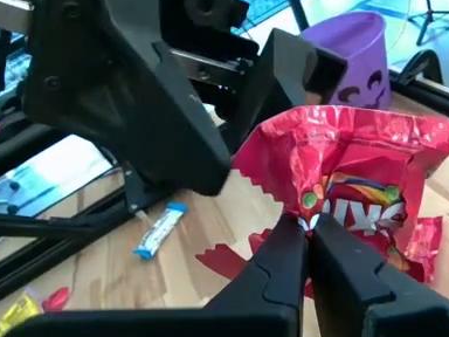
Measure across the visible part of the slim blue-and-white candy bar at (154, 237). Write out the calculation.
Physical size ≈ 9.0 cm
Opposite edges: (140, 257), (178, 204)
Size in pixels = √((178 - 140)² + (257 - 204)²) = 65 px
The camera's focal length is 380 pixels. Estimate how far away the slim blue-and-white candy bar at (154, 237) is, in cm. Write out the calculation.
Distance = focal length × physical size / size in pixels = 380 × 9.0 / 65 = 52.6 cm
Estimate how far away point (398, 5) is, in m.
2.844
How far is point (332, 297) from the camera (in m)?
0.078
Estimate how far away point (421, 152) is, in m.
0.111
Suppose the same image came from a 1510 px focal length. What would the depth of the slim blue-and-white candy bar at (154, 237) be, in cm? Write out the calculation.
Distance = focal length × physical size / size in pixels = 1510 × 9.0 / 65 = 209.1 cm
